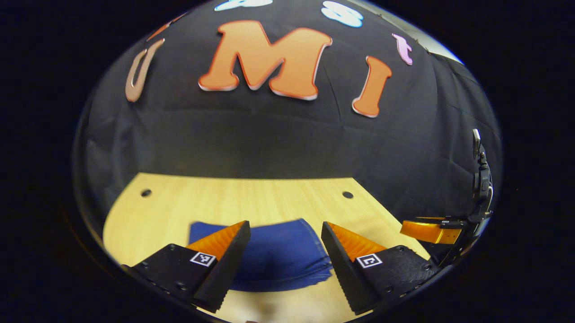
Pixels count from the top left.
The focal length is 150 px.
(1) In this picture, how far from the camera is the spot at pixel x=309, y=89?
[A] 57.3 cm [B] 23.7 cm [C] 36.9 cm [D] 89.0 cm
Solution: C
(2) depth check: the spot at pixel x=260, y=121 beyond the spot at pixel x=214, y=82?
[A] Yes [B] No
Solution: A
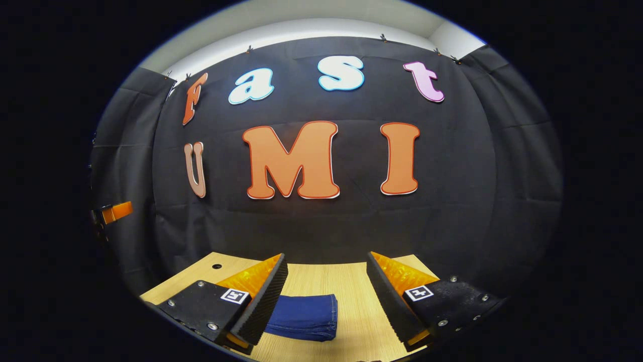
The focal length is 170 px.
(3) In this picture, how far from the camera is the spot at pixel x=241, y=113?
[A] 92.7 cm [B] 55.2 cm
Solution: B
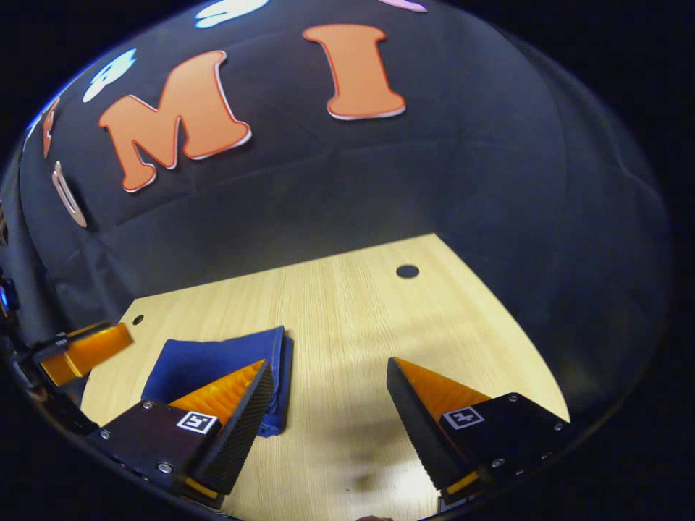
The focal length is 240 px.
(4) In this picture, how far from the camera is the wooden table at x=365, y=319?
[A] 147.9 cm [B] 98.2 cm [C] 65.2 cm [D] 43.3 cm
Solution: D
